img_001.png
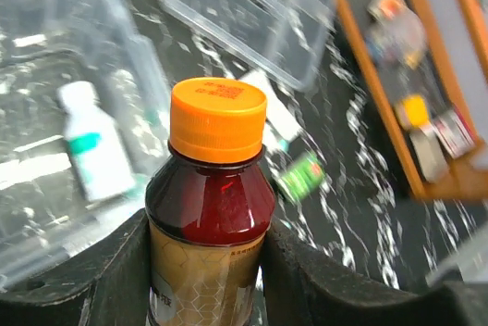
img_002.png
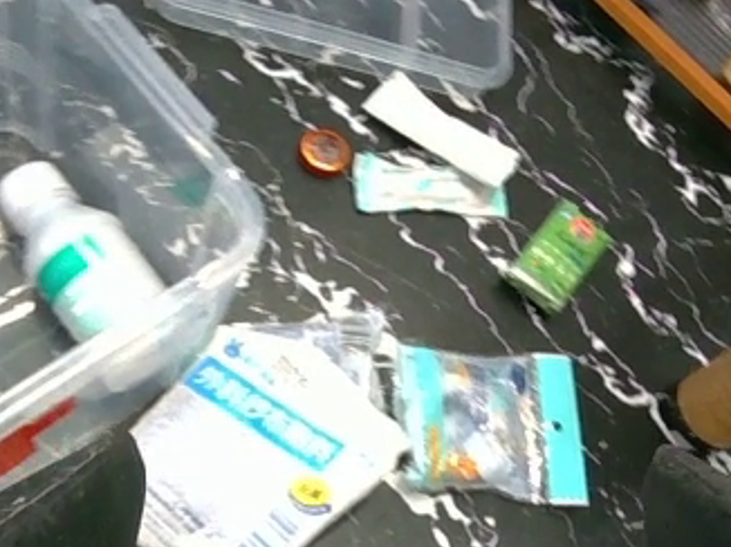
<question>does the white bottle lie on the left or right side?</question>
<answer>left</answer>
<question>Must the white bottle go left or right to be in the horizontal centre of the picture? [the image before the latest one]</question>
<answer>right</answer>
